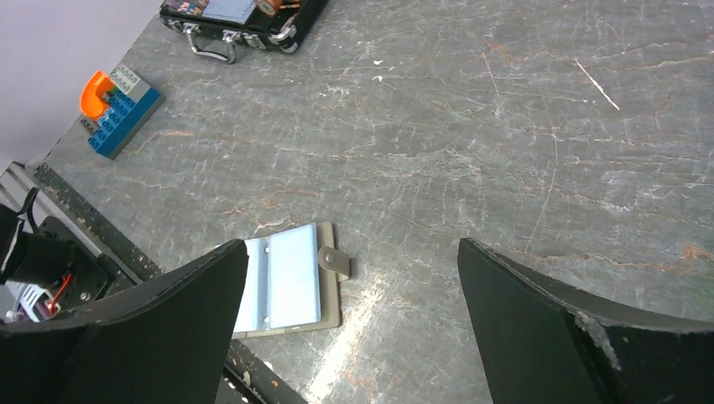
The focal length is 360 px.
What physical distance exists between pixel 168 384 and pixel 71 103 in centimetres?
80.0

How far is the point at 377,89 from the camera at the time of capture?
42.4 centimetres

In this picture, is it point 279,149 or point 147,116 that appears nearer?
point 279,149

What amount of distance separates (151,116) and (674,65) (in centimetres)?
64.7

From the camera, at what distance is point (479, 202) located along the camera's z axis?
33.6 centimetres

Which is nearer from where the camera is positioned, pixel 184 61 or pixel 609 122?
pixel 609 122

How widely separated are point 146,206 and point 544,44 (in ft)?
1.72

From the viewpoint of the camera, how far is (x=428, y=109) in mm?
390

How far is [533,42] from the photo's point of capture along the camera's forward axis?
0.38 meters

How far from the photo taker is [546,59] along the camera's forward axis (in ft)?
1.19

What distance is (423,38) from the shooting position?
0.43 metres

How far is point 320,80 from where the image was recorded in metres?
0.46

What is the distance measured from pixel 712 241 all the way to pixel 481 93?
224 mm

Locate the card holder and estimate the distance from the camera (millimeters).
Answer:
(290, 286), 353 millimeters

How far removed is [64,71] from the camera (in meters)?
0.65

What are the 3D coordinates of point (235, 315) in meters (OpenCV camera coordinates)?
(-0.044, 0.041, 0.134)

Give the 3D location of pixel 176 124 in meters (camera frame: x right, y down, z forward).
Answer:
(-0.263, -0.117, 0.533)

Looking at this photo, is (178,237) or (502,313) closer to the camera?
(502,313)
